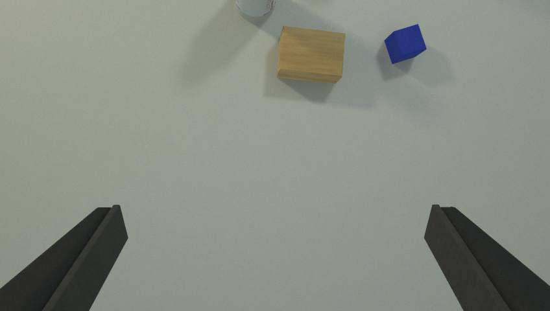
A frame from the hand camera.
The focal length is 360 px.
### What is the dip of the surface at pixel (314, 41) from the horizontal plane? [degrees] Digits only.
0

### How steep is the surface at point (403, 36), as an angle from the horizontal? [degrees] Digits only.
0

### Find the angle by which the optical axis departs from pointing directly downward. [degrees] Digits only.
6

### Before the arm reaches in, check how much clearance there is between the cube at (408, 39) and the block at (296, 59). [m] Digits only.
0.058

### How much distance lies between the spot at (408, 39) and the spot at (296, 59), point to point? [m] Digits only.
0.134

